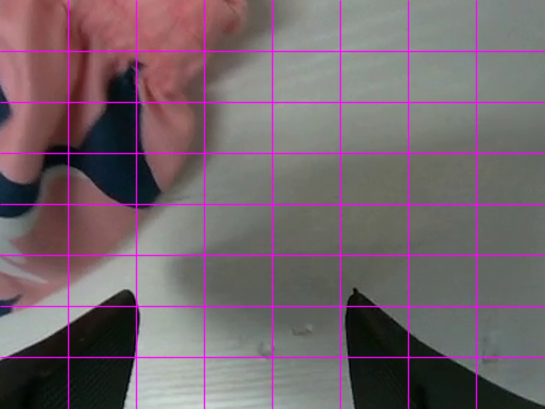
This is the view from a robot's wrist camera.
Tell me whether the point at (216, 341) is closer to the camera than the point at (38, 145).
No.
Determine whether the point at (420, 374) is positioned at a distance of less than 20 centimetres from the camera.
Yes.
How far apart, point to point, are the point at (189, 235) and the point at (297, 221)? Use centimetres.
I'd say 3.1 centimetres.
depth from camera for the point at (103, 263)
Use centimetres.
The point at (103, 263) sits about 17.0 centimetres away.
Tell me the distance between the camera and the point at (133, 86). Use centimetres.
Around 12.6 centimetres.
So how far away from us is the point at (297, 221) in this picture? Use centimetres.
The point at (297, 221) sits about 14.5 centimetres away.
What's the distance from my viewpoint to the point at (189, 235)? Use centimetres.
Roughly 15.6 centimetres.
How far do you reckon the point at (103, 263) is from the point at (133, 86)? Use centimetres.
Around 6.5 centimetres, point to point.
